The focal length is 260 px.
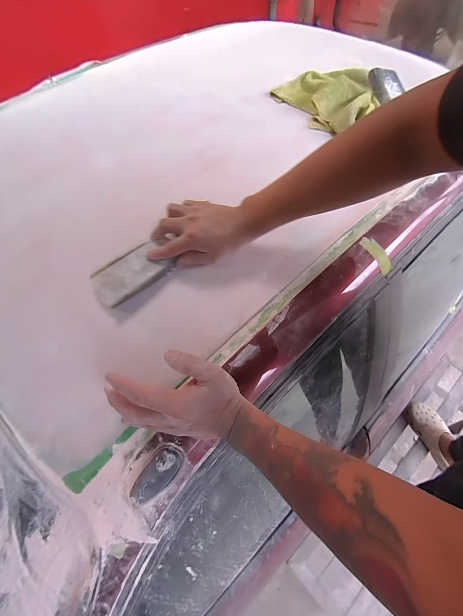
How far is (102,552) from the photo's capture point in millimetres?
314

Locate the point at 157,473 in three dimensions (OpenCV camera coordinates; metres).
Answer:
(-0.089, 0.198, 0.311)

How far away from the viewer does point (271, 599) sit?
1.354 meters

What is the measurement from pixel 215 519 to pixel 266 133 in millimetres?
729

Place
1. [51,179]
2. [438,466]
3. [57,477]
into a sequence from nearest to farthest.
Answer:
[57,477]
[51,179]
[438,466]

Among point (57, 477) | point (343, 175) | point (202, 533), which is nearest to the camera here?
point (343, 175)

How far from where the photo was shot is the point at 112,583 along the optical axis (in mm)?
320

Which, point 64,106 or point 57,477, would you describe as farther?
point 64,106

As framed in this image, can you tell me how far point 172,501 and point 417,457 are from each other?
106.0 centimetres

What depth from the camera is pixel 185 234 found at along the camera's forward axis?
36.1cm

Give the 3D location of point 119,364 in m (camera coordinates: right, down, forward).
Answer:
(-0.150, 0.077, 0.349)

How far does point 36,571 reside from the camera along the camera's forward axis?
34.0 centimetres

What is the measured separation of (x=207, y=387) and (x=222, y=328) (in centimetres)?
11.1

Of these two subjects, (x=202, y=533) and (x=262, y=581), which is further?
(x=262, y=581)

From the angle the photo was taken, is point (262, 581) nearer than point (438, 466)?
Yes

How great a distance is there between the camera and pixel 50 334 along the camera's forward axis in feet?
1.272

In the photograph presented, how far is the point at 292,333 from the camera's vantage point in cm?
37.7

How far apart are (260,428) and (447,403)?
4.029 ft

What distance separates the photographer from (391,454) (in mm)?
1006

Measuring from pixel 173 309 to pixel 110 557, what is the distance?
31.3 centimetres

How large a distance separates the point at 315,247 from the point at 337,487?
33.3cm

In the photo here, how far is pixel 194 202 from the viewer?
398 mm

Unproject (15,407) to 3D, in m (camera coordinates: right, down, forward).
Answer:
(-0.299, 0.139, 0.361)
